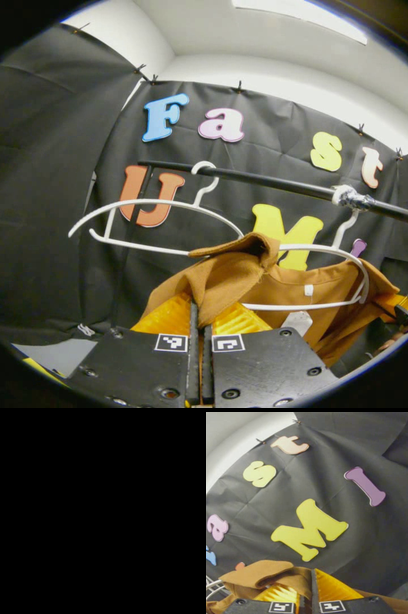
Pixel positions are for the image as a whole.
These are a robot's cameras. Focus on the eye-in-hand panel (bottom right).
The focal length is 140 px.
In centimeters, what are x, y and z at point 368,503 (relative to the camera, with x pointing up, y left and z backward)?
(7.9, -36.9, -78.8)

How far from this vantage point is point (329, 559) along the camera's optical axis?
2.741 feet

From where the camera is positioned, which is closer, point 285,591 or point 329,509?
point 285,591

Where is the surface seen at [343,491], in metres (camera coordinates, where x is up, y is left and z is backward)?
(0.152, -0.216, -0.807)

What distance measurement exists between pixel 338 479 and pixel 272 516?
498mm

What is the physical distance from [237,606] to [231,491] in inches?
42.95

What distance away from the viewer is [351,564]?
0.805 metres

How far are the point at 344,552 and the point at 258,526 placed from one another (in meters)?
0.603

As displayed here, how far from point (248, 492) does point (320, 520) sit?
1.858 ft

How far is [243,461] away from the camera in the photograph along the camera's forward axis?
950mm

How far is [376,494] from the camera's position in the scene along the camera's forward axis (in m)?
0.769

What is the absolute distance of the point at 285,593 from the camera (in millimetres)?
91

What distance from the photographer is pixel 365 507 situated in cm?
78.6

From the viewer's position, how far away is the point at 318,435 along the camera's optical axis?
2.718 ft

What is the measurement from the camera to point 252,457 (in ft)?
3.069

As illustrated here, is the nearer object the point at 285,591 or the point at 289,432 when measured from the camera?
the point at 285,591
